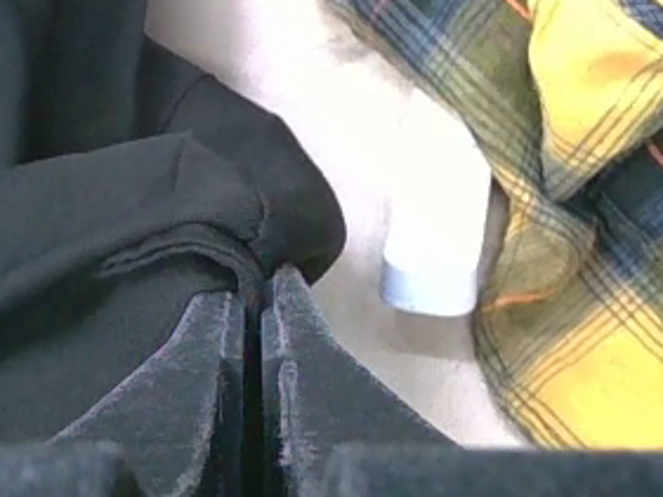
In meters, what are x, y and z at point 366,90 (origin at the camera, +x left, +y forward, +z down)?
(-0.012, 0.335, -0.057)

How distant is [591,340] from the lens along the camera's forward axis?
0.292m

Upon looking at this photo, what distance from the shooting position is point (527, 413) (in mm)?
285

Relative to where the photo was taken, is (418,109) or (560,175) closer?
(560,175)

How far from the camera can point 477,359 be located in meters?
0.298

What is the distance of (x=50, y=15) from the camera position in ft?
0.894

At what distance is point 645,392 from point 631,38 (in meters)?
0.104

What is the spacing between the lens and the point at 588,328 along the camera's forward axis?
29.4 cm

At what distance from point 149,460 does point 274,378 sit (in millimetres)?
26

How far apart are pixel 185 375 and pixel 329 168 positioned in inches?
9.22

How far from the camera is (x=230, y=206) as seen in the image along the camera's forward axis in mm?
146

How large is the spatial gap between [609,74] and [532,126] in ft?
0.105

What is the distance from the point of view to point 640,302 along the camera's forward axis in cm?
29.1

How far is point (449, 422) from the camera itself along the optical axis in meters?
0.294

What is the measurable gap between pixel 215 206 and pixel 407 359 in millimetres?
167

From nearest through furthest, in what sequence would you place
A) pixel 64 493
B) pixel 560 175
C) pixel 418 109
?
pixel 64 493
pixel 560 175
pixel 418 109

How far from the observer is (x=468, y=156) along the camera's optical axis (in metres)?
0.298

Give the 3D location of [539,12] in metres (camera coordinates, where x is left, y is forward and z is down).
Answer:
(-0.056, 0.252, -0.064)

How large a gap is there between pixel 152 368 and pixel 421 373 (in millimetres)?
207

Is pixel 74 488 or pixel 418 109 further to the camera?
pixel 418 109

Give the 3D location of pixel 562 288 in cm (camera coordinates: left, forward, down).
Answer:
(-7.0, 29.1, 1.2)

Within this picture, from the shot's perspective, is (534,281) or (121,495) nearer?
(121,495)

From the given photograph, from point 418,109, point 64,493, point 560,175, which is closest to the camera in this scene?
point 64,493
